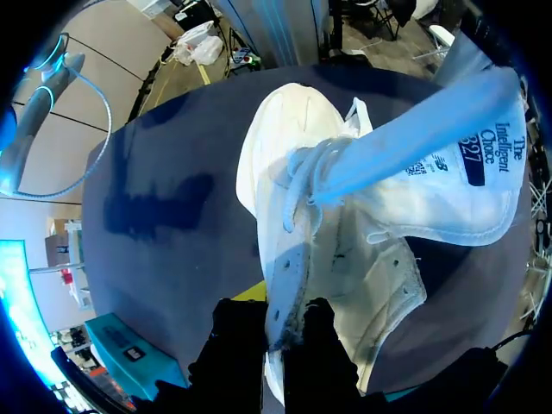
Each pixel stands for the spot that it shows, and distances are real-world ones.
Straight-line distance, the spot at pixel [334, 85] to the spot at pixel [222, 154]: 22 cm.
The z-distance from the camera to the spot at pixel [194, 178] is 29 cm.
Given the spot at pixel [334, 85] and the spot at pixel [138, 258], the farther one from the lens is the spot at pixel [138, 258].
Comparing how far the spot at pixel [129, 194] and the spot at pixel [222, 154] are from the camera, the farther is the spot at pixel [129, 194].
